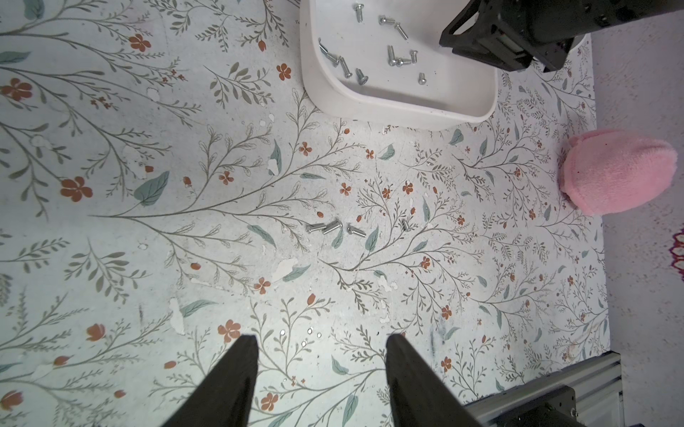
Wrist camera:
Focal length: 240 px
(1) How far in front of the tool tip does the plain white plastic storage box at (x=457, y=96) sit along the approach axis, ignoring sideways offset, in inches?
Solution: 12.0 inches.
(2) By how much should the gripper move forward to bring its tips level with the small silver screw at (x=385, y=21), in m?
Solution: 0.306 metres.
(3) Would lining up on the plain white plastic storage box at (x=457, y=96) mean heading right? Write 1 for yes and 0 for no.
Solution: 1
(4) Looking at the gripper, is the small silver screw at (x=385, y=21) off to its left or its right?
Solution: Right.
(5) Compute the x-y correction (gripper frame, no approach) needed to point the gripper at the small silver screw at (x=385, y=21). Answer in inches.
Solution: Right 3.0 inches; up 6.0 inches.
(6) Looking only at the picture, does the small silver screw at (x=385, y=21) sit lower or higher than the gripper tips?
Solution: Higher.
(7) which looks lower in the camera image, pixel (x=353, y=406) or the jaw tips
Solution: Pixel (x=353, y=406).
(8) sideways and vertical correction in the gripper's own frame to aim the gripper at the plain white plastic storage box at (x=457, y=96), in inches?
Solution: Right 7.3 inches; up 2.8 inches.
